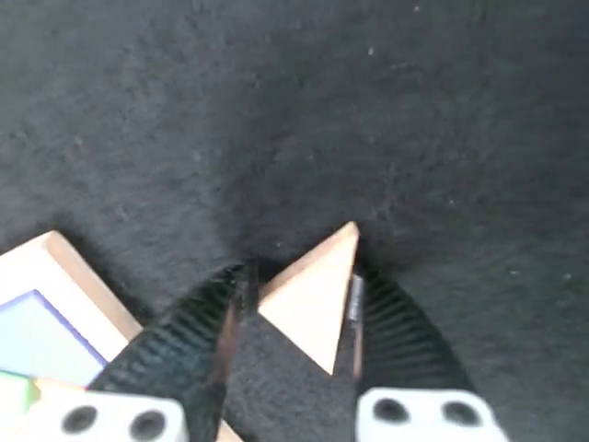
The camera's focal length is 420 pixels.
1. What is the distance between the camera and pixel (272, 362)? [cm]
14 centimetres
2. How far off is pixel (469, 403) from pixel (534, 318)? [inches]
2 inches
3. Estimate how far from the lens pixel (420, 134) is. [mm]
98 millimetres
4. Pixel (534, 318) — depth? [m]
0.12 metres
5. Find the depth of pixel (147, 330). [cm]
10 centimetres
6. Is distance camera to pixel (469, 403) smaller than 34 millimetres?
no
